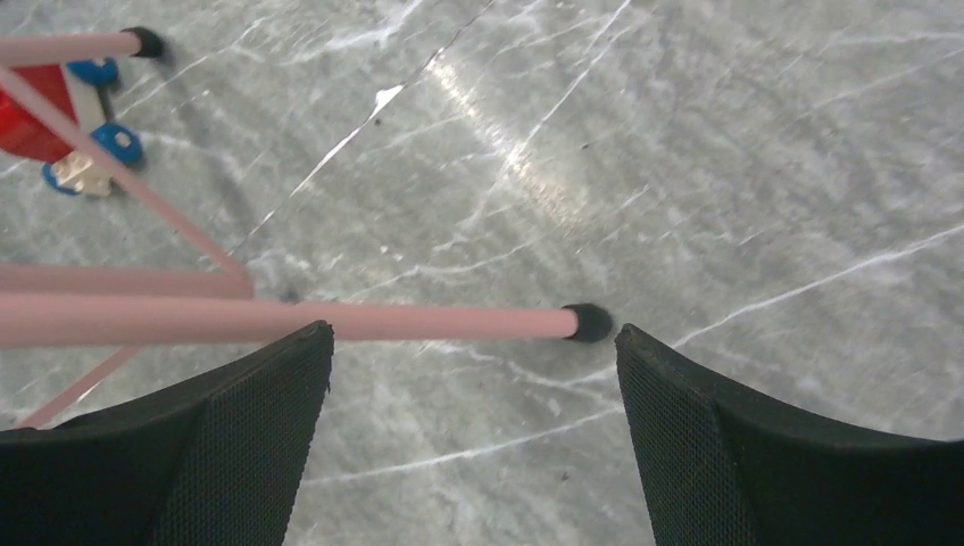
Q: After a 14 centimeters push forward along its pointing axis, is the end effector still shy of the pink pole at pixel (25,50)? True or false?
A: True.
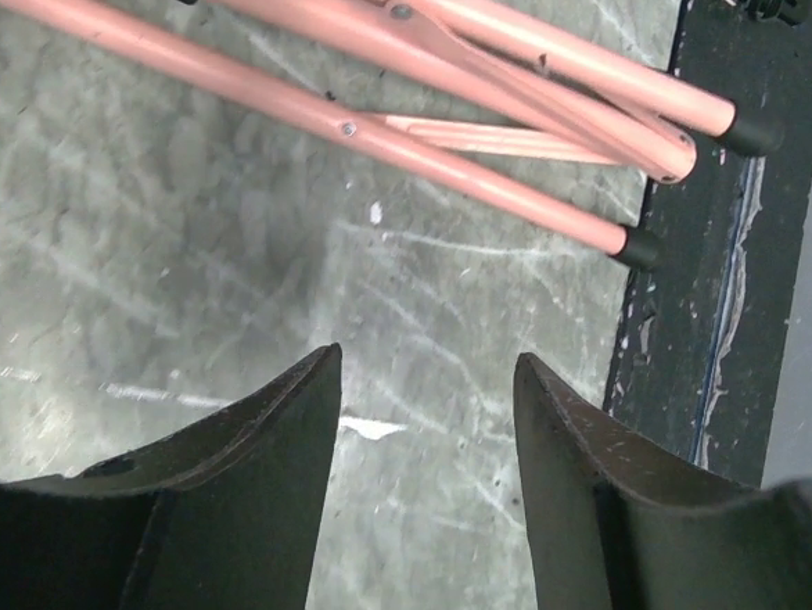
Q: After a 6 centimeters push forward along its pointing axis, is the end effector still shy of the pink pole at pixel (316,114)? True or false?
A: True.
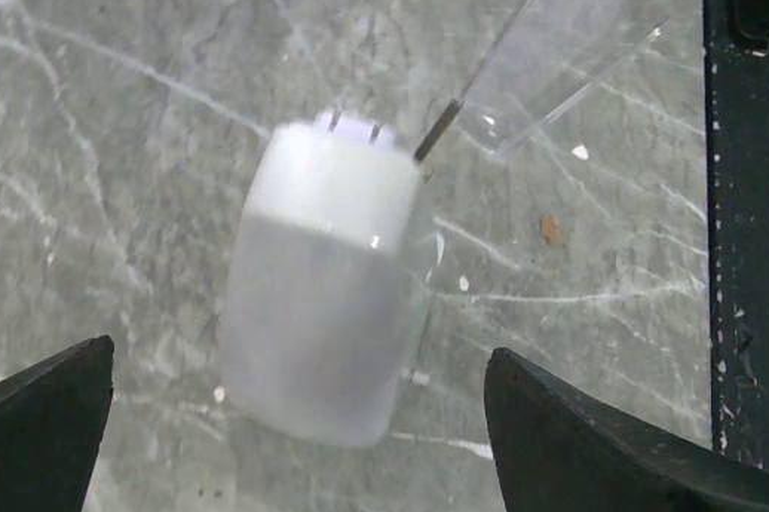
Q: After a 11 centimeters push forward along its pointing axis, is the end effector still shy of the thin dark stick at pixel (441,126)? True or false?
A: True.
